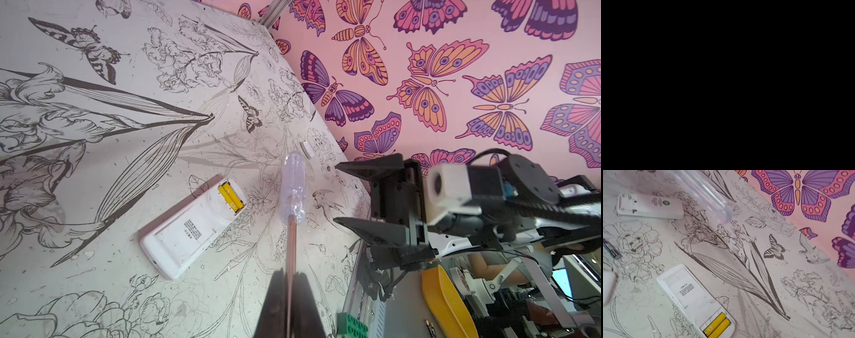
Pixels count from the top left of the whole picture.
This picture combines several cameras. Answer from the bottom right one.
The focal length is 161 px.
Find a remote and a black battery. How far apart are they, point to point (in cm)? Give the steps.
Remote: at (691, 299), depth ≈ 26.2 cm
Black battery: at (610, 248), depth ≈ 27.2 cm
Difference in the image plane ≈ 15.9 cm
Depth difference = 27.2 - 26.2 = 1.0 cm
Straight-line distance = √(difference in the image plane² + depth difference²) = √(15.9² + 1.0²) = 15.9 cm
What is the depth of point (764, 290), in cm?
34.0
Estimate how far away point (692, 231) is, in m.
0.36
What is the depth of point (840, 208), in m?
0.45
